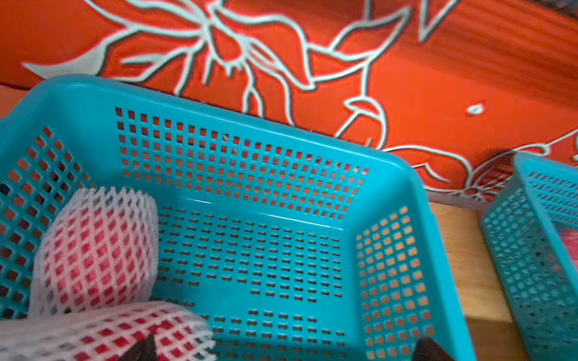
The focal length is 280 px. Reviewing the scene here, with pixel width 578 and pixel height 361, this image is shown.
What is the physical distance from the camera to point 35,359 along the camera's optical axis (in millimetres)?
145

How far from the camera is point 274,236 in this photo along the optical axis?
0.324 metres

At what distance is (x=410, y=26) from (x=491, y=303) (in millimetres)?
330

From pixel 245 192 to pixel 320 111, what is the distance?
133 mm

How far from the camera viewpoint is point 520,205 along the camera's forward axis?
1.149 feet

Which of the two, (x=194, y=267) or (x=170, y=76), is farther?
(x=170, y=76)

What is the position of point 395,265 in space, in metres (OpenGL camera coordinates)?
(0.104, -0.078, -0.270)

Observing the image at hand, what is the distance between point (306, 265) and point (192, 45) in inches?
9.71

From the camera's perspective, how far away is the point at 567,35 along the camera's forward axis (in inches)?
11.11

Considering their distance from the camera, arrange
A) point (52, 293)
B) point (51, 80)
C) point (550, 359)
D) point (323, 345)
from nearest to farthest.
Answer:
point (52, 293), point (51, 80), point (323, 345), point (550, 359)

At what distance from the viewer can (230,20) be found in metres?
0.265

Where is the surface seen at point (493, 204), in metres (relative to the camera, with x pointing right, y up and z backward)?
(0.294, -0.033, -0.402)

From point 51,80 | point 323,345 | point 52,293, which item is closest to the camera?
point 52,293

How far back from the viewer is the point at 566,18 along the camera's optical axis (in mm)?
269

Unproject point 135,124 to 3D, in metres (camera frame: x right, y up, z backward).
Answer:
(-0.139, 0.047, -0.254)

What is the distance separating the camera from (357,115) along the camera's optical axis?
0.357 metres

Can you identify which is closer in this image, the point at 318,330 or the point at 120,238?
the point at 120,238

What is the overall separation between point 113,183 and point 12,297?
0.399 feet

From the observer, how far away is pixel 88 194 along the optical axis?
216 mm

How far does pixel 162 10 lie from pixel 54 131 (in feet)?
0.439

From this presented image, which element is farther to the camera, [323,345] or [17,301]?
[323,345]

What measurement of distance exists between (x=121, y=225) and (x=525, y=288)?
17.35 inches

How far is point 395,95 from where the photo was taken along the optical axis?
13.22 inches
